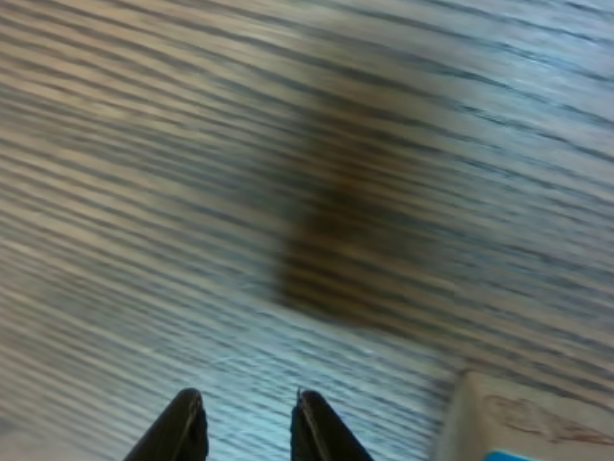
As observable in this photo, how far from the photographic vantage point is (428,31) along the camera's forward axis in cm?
10.7

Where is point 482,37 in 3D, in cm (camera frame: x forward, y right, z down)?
(10.5, 3.4, -3.8)

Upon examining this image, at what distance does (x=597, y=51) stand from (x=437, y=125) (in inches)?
1.21

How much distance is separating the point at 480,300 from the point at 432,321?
1.1 centimetres

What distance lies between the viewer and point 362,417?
0.123 meters

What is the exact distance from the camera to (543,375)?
115mm

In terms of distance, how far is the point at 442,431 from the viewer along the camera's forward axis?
121mm

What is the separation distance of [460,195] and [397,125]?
0.019m

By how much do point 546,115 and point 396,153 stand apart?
0.095 ft

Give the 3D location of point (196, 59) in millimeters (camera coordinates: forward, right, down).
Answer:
(114, -25, -38)

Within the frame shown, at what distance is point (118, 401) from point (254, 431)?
37 millimetres

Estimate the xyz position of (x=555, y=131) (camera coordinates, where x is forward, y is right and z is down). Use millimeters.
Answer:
(107, 48, -19)

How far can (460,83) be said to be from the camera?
107 mm

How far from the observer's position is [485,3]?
0.342 feet

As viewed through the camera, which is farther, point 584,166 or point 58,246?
point 58,246

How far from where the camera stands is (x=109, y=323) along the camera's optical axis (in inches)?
5.07

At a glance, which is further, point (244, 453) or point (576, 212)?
point (244, 453)

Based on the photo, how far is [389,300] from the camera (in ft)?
0.385

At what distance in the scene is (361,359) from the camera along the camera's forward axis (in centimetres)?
12.1

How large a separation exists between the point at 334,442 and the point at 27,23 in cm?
11.7
